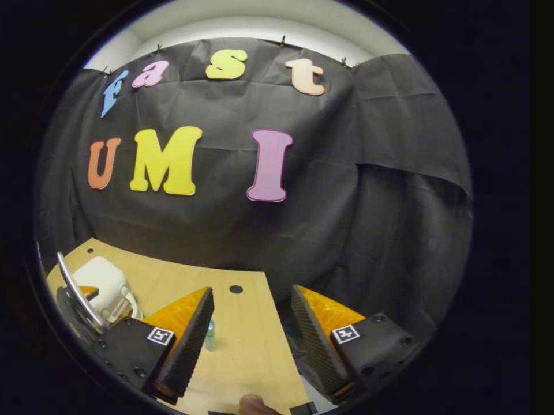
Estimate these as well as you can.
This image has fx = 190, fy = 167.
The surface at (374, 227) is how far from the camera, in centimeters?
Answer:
It's 80.3 cm away.
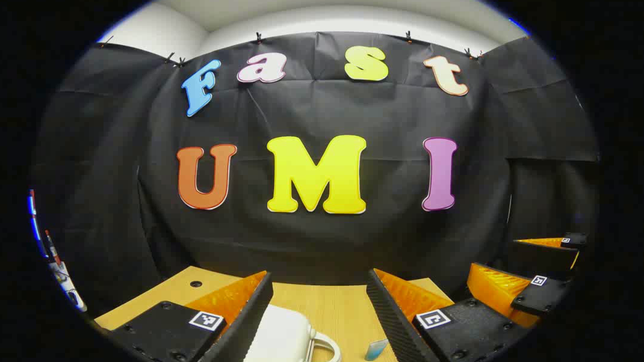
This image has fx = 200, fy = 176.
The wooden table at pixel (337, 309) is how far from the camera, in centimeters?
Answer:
It's 47.7 cm away.
